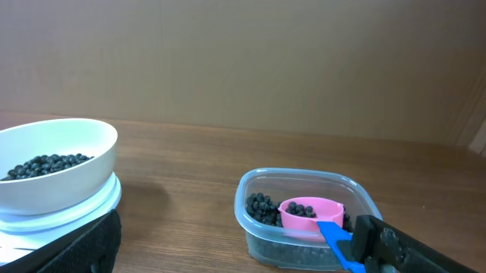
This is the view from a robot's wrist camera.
Question for the scene: gripper goes 0.3 meters ahead in its facing direction — is the white bowl @ column 41, row 194 still beyond it? Write 1 for yes and 0 for no.
Answer: 0
Is the white bowl @ column 41, row 194 on the gripper's right or left side?
Answer: left
At what distance from the camera does the pink scoop appear? [metres] Number only.
Answer: 0.314
Exercise: find the lateral displacement from the fingertips to the pink scoop. [metres] Number only. Count right as positive.
Answer: 0.111
